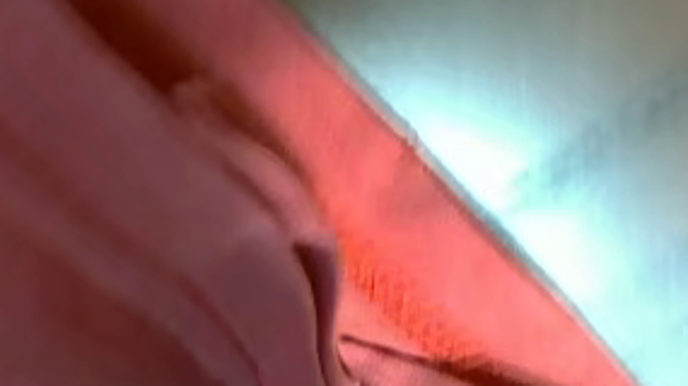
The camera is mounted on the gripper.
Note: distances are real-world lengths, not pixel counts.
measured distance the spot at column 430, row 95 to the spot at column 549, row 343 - 0.037 m
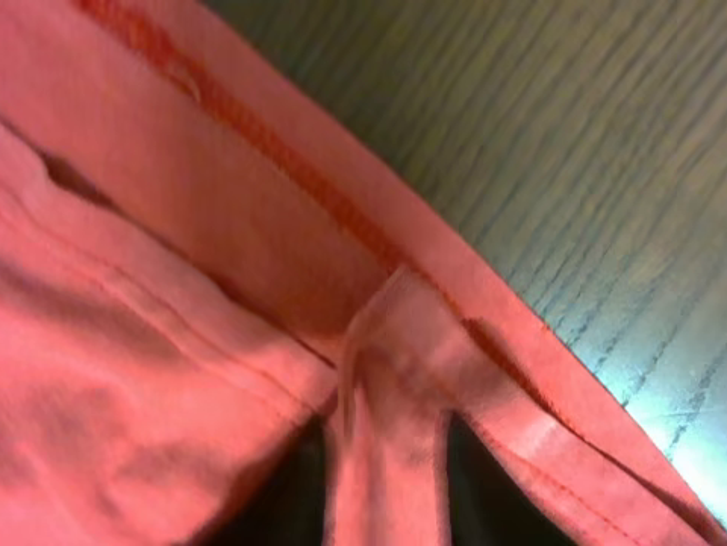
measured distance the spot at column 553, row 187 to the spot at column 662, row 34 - 0.038 m
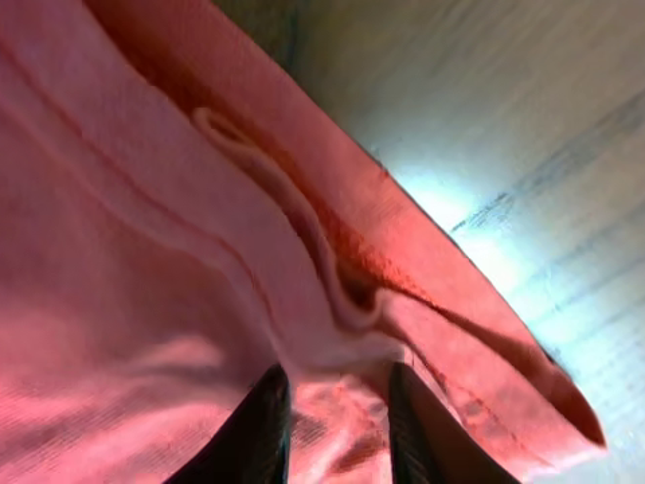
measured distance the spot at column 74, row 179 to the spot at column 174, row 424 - 0.062 m
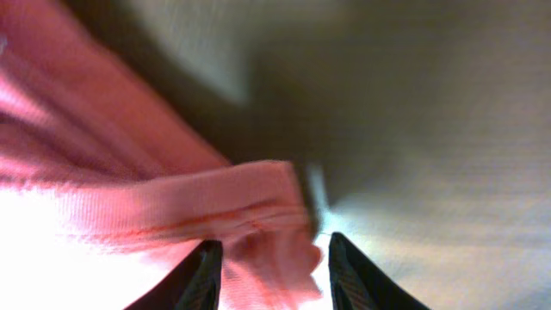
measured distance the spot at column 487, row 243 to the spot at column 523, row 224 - 0.014 m
